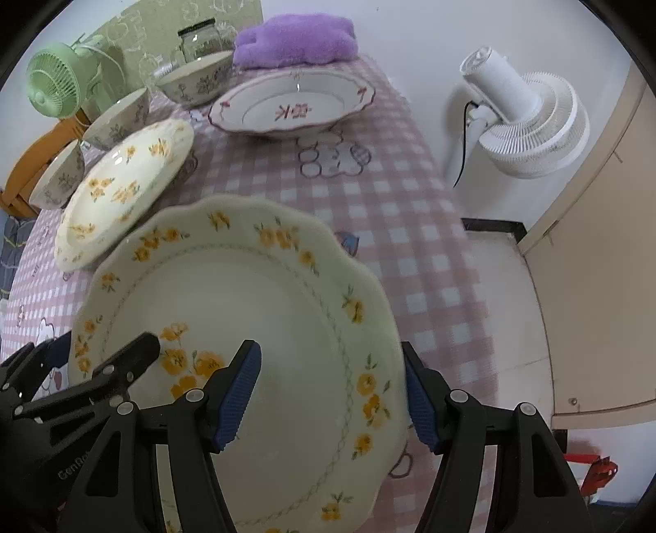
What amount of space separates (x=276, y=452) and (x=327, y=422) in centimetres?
3.0

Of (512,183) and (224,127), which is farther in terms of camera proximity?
(512,183)

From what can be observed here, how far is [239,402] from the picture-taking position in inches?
3.19

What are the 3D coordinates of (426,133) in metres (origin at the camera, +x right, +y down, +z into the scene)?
(0.276, -0.409, 0.570)

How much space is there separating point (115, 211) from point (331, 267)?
0.251 meters

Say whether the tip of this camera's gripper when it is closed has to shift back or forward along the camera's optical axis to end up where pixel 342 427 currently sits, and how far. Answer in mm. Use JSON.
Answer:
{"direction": "back", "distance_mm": 30}

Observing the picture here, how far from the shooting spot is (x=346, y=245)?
0.163 meters

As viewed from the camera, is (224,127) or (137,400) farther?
(224,127)

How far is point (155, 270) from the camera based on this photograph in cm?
13.8

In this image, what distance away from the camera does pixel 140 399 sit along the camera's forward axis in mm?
109

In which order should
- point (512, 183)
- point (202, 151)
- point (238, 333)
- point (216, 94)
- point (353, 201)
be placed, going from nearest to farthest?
point (238, 333), point (353, 201), point (202, 151), point (216, 94), point (512, 183)

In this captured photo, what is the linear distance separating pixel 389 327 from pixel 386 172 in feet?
0.471

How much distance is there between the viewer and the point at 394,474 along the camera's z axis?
0.105 metres

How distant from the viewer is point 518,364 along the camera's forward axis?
767mm

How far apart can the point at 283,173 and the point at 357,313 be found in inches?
5.62

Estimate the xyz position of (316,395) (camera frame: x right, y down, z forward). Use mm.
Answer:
(-5, 54, 111)

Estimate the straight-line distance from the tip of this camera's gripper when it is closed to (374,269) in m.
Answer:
0.059

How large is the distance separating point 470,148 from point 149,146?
0.583 m

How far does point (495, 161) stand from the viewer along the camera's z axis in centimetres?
38.8

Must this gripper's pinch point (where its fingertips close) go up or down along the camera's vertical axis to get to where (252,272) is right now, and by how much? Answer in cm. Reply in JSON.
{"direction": "up", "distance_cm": 4.2}

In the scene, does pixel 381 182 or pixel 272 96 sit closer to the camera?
pixel 381 182

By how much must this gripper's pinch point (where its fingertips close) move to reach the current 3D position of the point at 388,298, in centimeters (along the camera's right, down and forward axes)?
(3.6, -2.6, 1.8)

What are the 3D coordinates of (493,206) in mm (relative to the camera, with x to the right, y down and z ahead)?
(695, -312, 845)

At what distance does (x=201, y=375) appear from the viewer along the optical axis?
0.393 feet

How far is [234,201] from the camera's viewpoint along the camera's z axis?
13.7 centimetres

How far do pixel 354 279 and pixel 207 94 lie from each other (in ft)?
1.159

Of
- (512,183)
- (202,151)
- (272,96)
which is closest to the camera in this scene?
(202,151)
